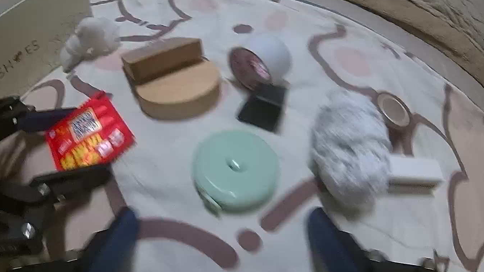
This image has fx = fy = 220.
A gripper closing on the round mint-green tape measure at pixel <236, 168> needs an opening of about five centimetres.
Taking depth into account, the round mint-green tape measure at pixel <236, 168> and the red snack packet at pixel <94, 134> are ten centimetres apart.
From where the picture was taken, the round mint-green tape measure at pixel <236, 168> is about twelve centimetres away.
